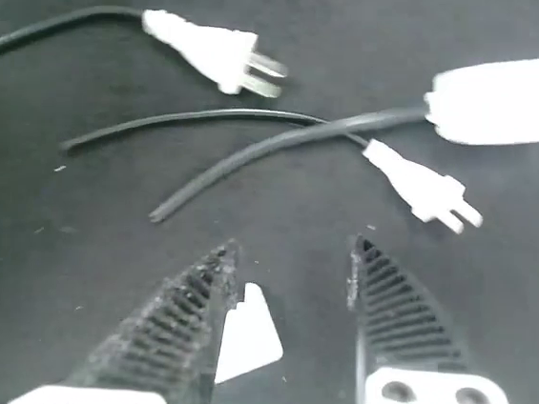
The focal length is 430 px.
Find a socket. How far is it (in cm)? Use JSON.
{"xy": [500, 102], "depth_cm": 17.9}
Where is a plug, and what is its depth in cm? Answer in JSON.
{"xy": [421, 190], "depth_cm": 18.4}
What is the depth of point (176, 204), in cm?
18.2
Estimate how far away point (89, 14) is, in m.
0.166
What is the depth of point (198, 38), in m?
0.171
